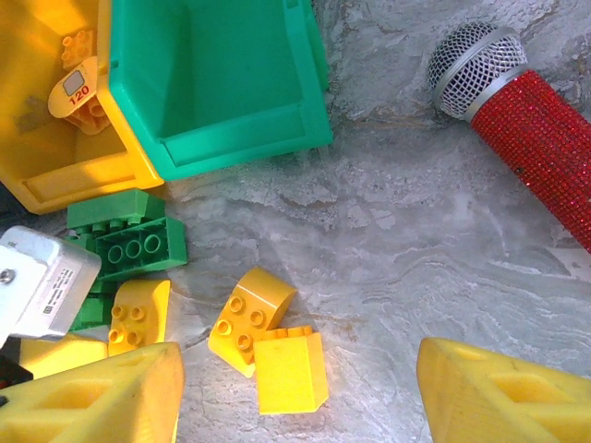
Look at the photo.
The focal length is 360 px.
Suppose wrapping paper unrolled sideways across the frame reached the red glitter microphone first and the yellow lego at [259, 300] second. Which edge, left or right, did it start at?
Right.
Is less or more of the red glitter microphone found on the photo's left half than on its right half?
Less.
